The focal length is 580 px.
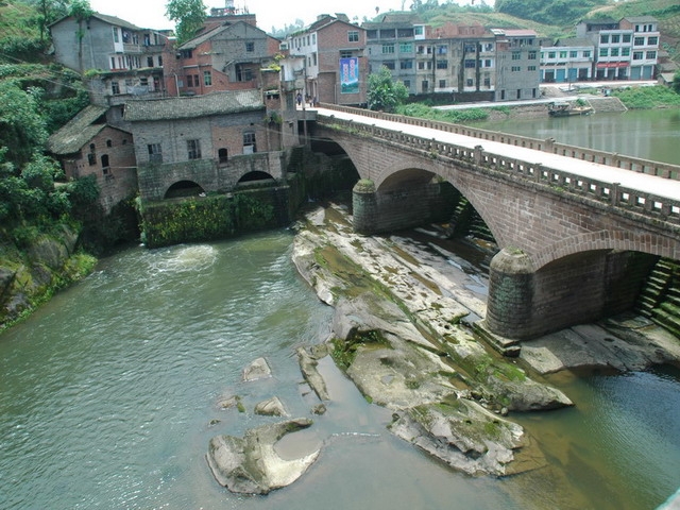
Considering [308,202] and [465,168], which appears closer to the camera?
[465,168]

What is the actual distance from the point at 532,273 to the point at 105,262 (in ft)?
93.2

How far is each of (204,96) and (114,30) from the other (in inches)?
847

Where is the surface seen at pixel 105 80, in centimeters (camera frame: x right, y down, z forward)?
(-2010, -1499, 4969)

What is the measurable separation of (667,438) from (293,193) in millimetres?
34116

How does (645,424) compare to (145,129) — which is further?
(145,129)

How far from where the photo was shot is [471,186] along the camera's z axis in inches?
1198

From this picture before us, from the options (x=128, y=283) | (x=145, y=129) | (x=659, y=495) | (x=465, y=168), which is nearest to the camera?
(x=659, y=495)

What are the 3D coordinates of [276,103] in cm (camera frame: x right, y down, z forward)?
(-504, -1207, 4619)

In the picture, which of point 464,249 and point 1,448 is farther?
point 464,249

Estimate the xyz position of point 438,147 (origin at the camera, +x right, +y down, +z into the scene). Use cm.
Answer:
(570, -625, 3359)

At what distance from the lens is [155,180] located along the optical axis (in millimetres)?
42938

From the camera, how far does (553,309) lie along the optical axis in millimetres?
26172

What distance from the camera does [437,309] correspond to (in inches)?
1171

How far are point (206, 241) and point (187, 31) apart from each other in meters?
40.4

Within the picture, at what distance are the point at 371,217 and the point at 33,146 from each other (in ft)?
77.2

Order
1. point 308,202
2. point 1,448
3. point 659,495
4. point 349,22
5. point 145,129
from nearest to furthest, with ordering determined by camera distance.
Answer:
point 659,495 → point 1,448 → point 145,129 → point 308,202 → point 349,22

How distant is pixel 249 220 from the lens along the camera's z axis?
4472 centimetres

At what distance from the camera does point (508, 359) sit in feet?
81.7

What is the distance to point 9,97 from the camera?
36.2 m

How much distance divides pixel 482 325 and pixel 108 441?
16.7 m

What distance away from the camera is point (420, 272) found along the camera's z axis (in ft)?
116

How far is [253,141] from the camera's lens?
46469mm
